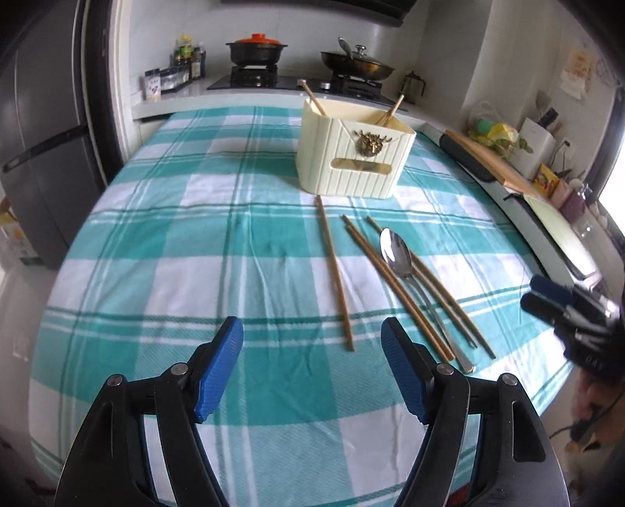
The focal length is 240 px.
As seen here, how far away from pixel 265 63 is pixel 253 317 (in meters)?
0.964

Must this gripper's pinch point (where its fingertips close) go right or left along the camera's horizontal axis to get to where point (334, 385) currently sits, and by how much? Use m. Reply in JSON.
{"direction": "right", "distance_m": 0.021}

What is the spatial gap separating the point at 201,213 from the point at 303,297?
182 millimetres

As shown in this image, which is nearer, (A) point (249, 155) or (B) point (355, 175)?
(B) point (355, 175)

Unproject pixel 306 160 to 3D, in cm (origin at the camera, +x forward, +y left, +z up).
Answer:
(33.2, 0.6, 14.2)

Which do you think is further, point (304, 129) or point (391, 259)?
point (304, 129)

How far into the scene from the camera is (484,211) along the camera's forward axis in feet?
1.468

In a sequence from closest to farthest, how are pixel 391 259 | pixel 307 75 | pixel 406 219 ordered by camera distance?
pixel 391 259, pixel 406 219, pixel 307 75

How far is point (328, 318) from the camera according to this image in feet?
0.752

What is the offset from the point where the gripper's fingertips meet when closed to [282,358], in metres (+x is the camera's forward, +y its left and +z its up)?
(0.065, 0.024, -0.052)

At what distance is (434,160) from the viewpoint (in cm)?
58.2

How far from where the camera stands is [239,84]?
682mm

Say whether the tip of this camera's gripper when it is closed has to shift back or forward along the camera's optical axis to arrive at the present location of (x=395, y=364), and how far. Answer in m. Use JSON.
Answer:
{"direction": "back", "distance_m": 0.037}

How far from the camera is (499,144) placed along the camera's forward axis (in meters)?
0.667

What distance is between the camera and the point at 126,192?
308 mm

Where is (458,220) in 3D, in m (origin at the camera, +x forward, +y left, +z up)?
(0.396, -0.283, 0.073)

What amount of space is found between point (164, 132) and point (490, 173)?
0.860 meters

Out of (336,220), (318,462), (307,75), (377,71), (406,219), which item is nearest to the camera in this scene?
(318,462)

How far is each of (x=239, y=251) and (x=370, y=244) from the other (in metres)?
0.160

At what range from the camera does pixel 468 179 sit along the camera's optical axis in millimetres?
555

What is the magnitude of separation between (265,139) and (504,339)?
1.880 feet

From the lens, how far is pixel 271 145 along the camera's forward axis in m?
0.462

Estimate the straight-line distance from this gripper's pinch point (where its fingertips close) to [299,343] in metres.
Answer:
0.088

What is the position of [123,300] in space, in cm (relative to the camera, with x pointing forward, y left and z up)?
(19.7, 19.8, -4.5)

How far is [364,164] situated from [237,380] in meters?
0.316

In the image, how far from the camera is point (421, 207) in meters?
0.394

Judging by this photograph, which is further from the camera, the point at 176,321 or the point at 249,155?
the point at 249,155
